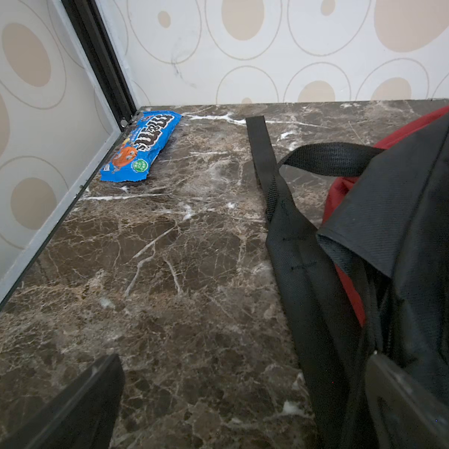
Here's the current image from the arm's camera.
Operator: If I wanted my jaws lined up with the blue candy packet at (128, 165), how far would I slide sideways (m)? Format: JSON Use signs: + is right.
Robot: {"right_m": -0.128}
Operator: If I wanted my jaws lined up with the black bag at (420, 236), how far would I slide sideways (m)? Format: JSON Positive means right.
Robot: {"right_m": 0.099}
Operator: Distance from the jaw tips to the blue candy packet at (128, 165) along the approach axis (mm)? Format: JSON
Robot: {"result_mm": 217}
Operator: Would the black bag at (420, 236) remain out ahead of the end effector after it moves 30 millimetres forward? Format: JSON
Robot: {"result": true}
